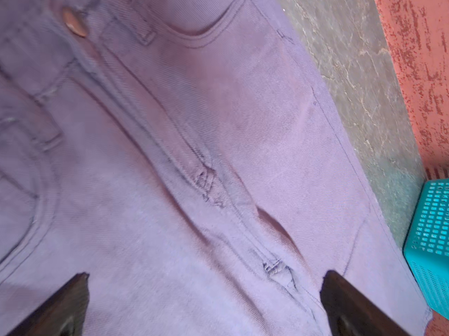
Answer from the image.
In the wrist camera view, aligning the jaws with the trousers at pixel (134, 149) takes a move of 55 mm left and 7 mm up.
The approach depth from the fingertips to the trousers is about 101 mm.
